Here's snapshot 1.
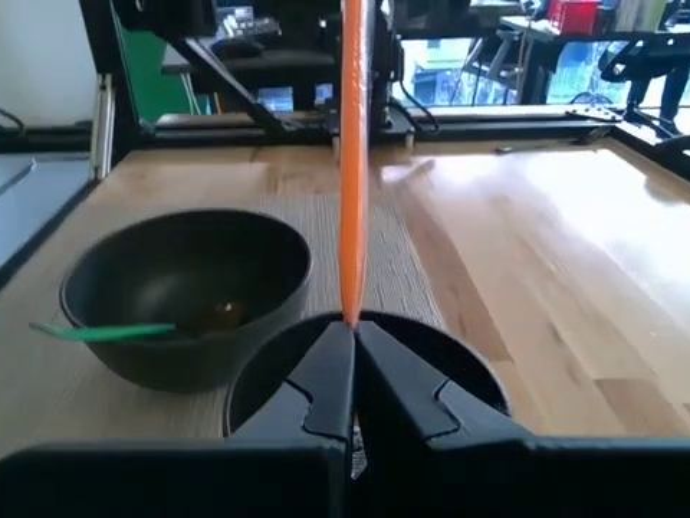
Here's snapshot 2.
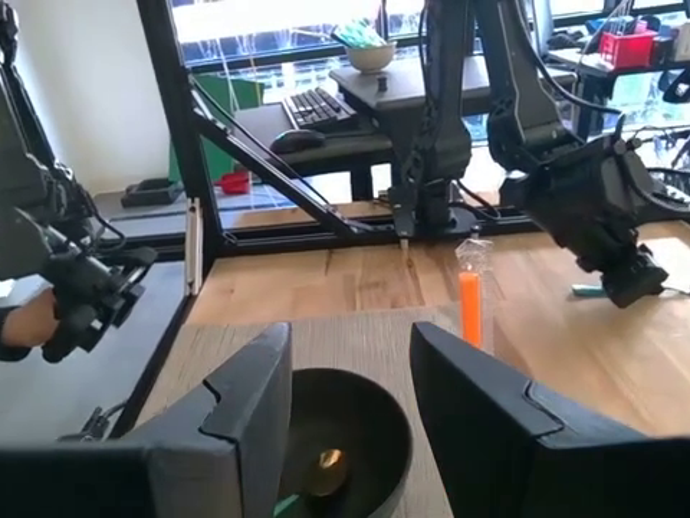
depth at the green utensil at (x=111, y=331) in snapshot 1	22 cm
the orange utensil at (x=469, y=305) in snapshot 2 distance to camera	18 cm
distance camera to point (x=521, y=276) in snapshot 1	41 cm
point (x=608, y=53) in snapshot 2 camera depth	227 cm
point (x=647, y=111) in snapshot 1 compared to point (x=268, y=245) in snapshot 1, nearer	Point (x=268, y=245) in snapshot 1
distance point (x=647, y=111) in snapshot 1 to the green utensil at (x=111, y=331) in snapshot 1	413 cm
